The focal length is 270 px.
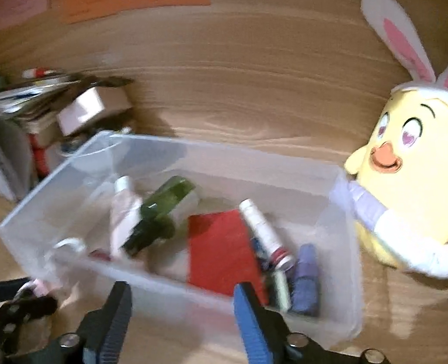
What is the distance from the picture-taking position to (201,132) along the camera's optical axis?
1.180 feet

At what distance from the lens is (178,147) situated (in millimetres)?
264

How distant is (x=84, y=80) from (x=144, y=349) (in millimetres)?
312

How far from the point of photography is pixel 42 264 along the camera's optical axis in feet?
0.556

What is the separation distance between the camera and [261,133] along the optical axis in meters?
0.341

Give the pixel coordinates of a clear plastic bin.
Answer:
(337, 308)

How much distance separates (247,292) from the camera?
0.338 feet

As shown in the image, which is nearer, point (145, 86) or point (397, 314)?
point (397, 314)

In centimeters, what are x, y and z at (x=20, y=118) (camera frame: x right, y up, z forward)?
(-24.9, 9.2, 26.4)

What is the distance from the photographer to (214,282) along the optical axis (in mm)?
193

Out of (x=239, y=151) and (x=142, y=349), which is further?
(x=239, y=151)

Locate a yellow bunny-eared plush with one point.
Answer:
(425, 185)

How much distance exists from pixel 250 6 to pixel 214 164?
0.610ft

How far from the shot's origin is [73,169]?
0.769 ft

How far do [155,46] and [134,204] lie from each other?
200 mm

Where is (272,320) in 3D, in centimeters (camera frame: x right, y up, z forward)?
(1.9, -4.8, 8.6)

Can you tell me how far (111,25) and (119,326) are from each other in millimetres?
354

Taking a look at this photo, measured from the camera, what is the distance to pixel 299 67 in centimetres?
28.3

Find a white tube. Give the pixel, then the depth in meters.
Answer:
[264,234], 0.239 meters

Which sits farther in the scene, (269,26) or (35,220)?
(269,26)
